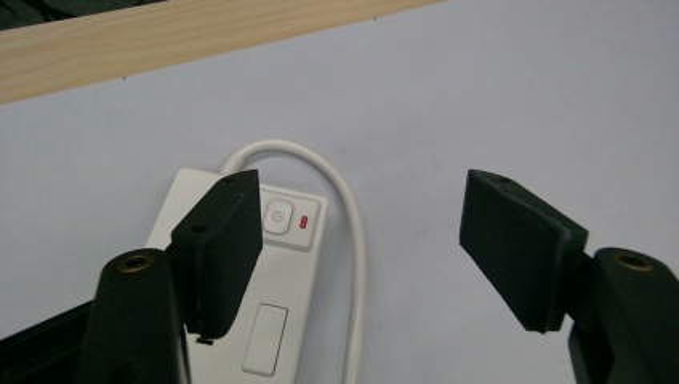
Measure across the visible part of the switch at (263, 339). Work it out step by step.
Real size ≈ 1.3 cm
Opposite edges: (251, 337), (279, 343)
Apparent size = √((279 - 251)² + (343 - 337)²) = 29 px
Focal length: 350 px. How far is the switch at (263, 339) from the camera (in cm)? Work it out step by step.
Distance = focal length × real size / apparent size = 350 × 1.3 / 29 = 15.7 cm
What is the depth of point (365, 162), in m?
0.230
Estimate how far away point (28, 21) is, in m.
1.153
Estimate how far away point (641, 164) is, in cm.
24.6
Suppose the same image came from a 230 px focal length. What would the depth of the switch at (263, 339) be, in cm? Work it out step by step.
Distance = focal length × real size / apparent size = 230 × 1.3 / 29 = 10.3 cm
